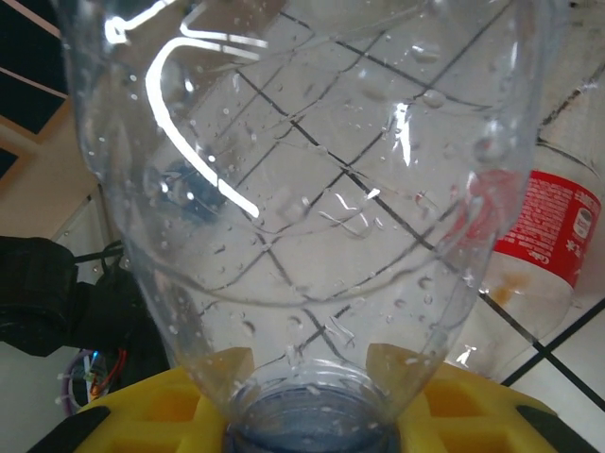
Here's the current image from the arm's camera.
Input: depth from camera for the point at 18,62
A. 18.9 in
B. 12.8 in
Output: A
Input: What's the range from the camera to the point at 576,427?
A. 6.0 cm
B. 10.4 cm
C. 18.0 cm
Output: C
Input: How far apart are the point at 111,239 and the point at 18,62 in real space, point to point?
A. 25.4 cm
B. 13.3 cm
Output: A
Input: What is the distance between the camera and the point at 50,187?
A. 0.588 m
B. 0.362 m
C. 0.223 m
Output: A
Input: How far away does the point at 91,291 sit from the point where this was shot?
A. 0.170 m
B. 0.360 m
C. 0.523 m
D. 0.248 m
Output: B
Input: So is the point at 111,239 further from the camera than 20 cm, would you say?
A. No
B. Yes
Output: B
